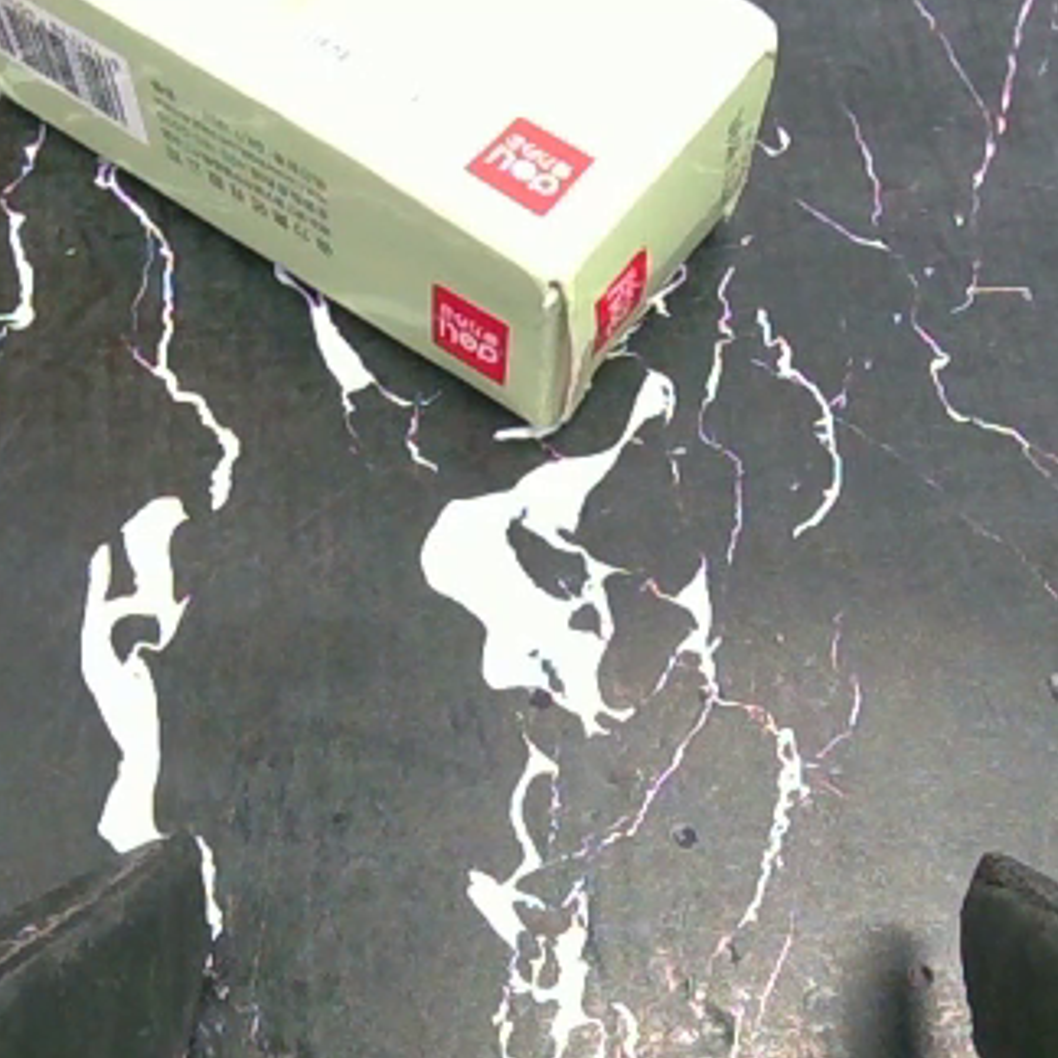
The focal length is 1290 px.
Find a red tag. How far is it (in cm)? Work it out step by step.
Location: (524, 164)
Opposite edges: (495, 142), (567, 188)
Apparent size = √((567 - 495)² + (188 - 142)²) = 85 px
Physical size ≈ 1.1 cm
Distance = focal length · physical size / apparent size = 1290 · 1.1 / 85 = 16.7 cm
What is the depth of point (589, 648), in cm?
17.5
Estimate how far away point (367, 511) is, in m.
0.180
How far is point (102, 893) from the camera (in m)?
0.124
